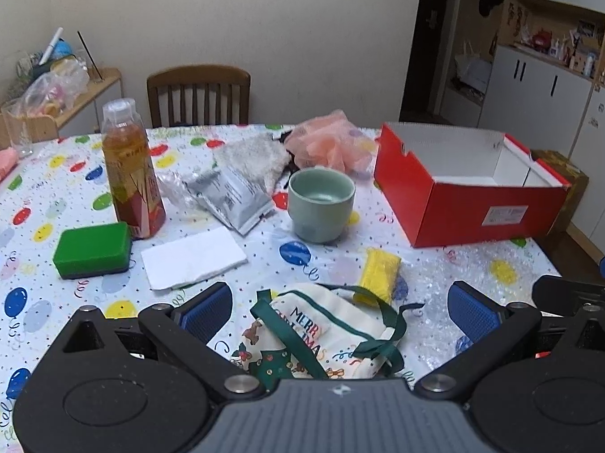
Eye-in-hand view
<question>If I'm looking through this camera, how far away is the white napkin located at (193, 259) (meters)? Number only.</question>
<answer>0.389</answer>
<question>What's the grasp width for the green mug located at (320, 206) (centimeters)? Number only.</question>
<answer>8.2</answer>
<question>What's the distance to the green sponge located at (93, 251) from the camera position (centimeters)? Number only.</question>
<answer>33.3</answer>
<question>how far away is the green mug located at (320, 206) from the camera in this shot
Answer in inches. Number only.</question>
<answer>15.8</answer>
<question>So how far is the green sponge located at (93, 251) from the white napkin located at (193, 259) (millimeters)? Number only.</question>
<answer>136</answer>
